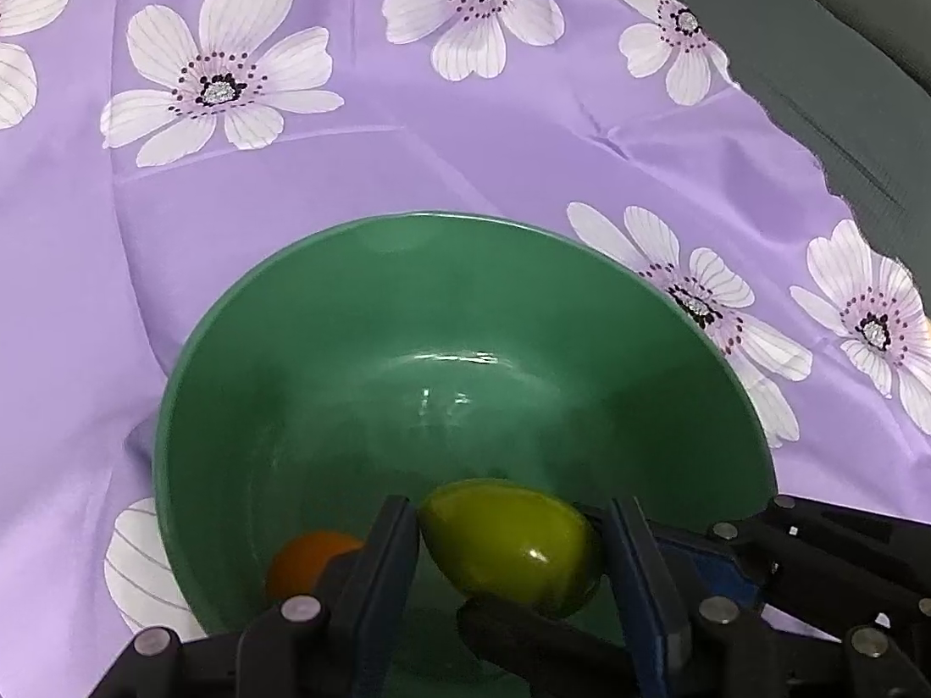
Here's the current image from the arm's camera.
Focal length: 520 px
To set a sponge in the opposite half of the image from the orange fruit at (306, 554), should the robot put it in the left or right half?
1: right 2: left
1

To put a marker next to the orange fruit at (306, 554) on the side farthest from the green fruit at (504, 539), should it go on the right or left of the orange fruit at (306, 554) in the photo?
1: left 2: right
1

